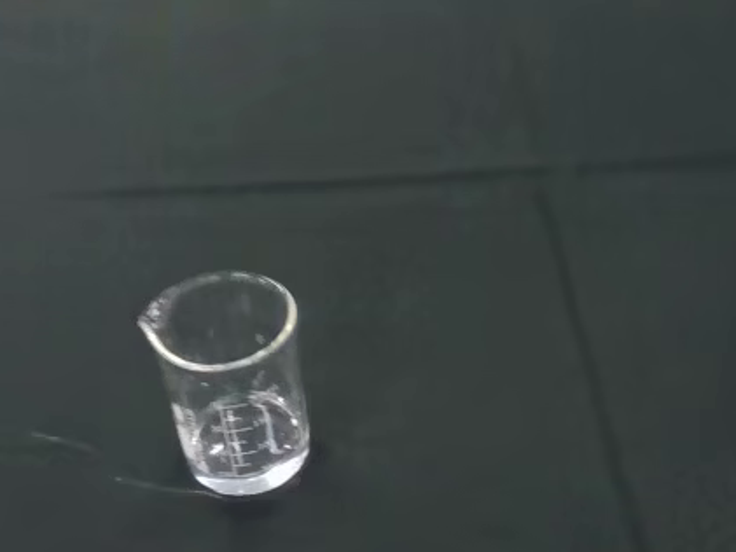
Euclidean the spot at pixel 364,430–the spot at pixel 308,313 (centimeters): 9.9
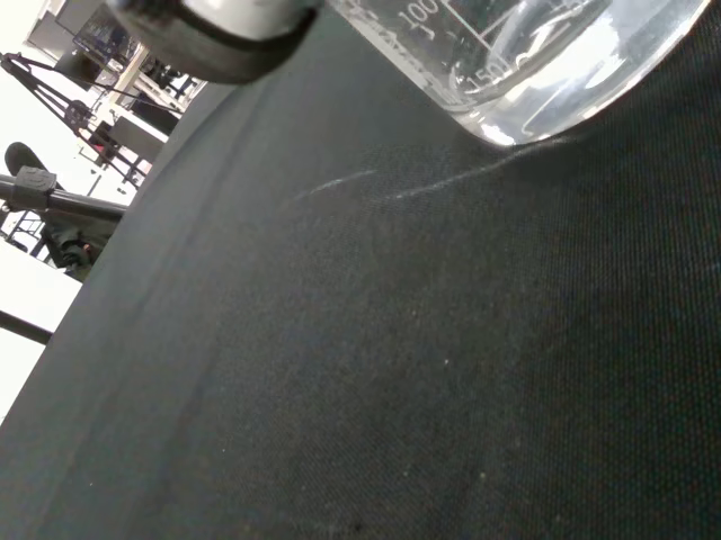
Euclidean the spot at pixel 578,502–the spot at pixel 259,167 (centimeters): 25.5
